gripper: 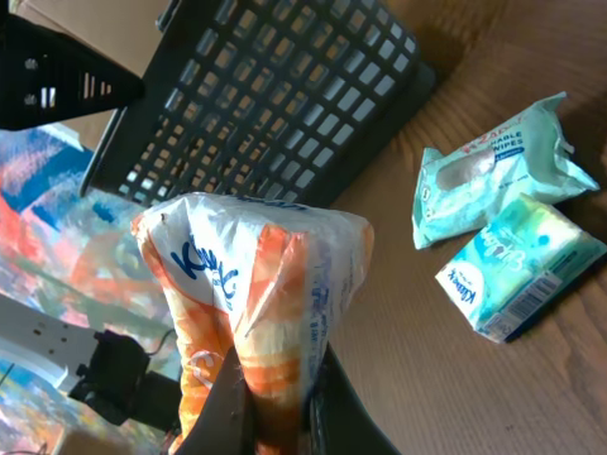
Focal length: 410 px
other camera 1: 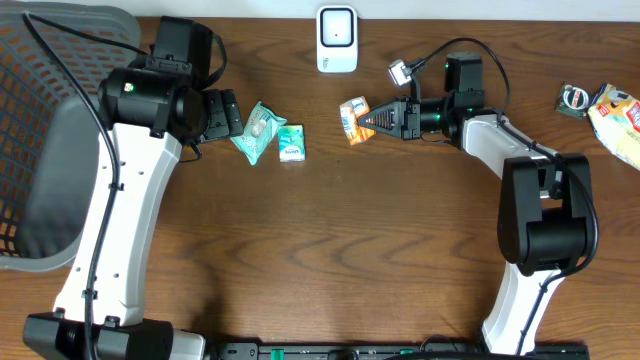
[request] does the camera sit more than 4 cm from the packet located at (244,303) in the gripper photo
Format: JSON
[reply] {"answer": true}
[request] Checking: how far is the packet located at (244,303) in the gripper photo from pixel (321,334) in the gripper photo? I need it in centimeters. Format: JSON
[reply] {"answer_cm": 1.5}
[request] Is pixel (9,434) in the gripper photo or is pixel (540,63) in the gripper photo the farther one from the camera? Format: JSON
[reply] {"answer": "pixel (9,434) in the gripper photo"}
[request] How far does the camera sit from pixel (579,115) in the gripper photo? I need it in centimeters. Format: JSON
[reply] {"answer_cm": 28.6}
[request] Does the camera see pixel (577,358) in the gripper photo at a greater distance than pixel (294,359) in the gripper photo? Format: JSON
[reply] {"answer": true}
